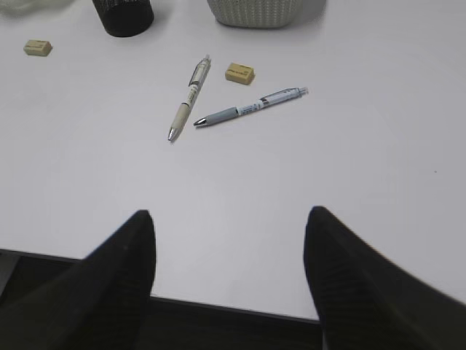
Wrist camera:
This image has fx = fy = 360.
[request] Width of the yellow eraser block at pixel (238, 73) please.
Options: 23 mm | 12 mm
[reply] 23 mm
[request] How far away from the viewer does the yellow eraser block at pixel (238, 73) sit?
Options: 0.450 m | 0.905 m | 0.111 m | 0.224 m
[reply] 0.450 m
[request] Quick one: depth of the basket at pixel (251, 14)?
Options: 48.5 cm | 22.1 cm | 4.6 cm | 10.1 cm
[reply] 48.5 cm
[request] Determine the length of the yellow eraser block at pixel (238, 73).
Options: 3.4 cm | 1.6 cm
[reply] 3.4 cm
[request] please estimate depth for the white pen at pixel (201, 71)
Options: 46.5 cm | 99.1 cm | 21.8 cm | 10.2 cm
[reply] 46.5 cm
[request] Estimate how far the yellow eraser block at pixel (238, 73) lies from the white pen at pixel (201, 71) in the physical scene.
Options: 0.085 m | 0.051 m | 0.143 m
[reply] 0.051 m
